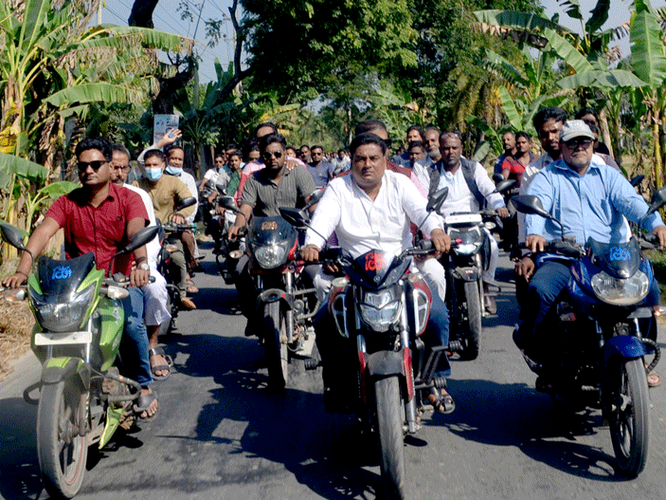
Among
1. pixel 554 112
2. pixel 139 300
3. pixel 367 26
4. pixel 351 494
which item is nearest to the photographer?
pixel 351 494

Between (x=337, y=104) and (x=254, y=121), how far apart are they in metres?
12.3

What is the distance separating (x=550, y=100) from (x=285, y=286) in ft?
37.2

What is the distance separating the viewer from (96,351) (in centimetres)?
451

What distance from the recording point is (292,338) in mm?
6333

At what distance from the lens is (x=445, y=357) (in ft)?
15.6

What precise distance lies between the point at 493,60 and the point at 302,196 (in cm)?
1180

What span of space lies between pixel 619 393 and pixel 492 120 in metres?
26.1

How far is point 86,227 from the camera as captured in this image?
204 inches

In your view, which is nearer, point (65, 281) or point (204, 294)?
point (65, 281)

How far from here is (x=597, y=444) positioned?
4743 millimetres

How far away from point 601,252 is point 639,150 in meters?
9.76

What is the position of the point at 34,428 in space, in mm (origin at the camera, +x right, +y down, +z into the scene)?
(-2019, 1205, 5552)

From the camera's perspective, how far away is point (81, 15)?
12.5 meters

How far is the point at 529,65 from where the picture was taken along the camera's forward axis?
19.0 m

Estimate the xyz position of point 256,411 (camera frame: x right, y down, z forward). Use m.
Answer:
(-0.54, 1.13, 5.77)

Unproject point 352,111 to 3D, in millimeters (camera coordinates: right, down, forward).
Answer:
(1047, -7281, 43154)

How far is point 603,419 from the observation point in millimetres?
4368

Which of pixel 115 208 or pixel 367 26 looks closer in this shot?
pixel 115 208

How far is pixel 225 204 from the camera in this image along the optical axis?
6.69m

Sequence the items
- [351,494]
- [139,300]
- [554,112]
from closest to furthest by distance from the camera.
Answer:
[351,494] → [139,300] → [554,112]

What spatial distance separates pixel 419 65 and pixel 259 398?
120 ft

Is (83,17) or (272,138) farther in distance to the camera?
(83,17)
